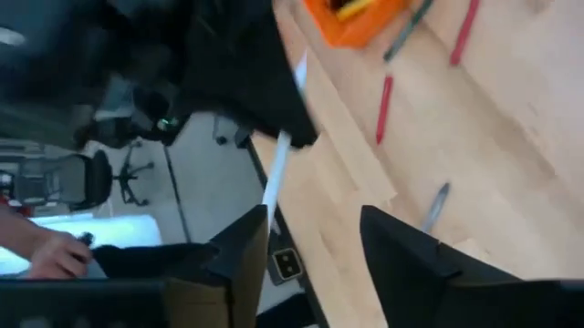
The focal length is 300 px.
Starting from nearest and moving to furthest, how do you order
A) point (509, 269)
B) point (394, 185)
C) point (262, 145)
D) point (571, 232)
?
point (571, 232), point (509, 269), point (394, 185), point (262, 145)

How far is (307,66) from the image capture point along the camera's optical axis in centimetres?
47.5

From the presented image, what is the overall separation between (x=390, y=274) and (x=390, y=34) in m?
0.370

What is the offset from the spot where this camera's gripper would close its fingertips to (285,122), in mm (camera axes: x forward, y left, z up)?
(46, 13, 42)

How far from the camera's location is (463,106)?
1.049ft

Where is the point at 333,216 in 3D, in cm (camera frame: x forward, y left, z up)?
(43.5, -6.5, -7.4)

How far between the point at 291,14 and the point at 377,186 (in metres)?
0.326

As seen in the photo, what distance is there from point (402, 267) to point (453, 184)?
11.53 inches

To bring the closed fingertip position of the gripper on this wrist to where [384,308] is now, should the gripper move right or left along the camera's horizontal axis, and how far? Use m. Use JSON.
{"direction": "right", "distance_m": 0.018}

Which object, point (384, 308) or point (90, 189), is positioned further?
point (90, 189)

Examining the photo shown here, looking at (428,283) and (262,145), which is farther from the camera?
(262,145)

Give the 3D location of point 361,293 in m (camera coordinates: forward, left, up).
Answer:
(0.401, -0.099, -0.174)

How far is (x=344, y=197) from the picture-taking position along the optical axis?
16.62 inches

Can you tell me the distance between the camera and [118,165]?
3.025m

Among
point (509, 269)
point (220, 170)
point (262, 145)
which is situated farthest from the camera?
point (220, 170)

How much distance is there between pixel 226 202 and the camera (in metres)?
1.986

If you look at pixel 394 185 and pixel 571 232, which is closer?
pixel 571 232

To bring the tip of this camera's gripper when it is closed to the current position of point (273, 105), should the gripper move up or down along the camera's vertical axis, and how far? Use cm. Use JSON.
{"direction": "up", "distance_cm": 5.0}

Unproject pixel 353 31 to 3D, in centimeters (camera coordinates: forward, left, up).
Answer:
(35.6, -7.8, 16.4)

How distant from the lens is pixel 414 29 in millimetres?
356

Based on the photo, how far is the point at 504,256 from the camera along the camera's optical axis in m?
0.293

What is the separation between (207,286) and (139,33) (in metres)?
0.119

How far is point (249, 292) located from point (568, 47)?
34.9 centimetres

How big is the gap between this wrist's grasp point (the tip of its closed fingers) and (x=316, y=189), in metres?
0.350

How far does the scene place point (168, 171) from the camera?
258.5 centimetres

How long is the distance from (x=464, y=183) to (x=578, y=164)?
0.090 metres

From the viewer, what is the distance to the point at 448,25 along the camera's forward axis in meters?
0.331
